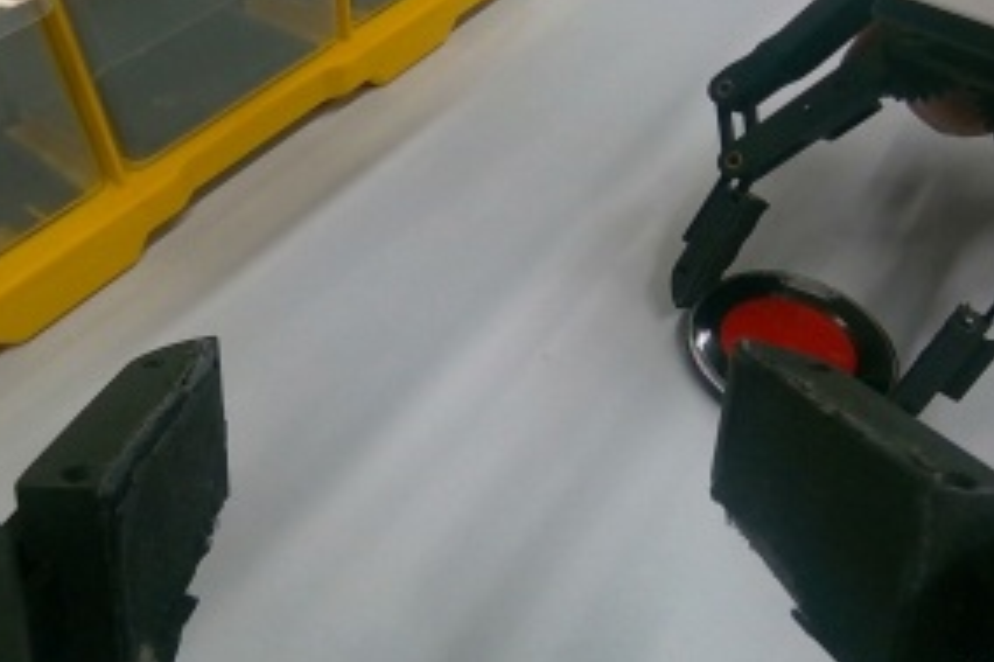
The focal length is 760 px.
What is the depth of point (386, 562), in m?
0.207
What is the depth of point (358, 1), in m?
0.329
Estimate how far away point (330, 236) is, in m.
0.289
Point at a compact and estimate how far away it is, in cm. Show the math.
Position in the image: (775, 309)
Opposite edges: (687, 332), (883, 332)
Size in pixels = 883 − 687 = 196 px
Physical size ≈ 5.9 cm
Depth = focal length × physical size / size in pixels = 760 × 5.9 / 196 = 22.9 cm
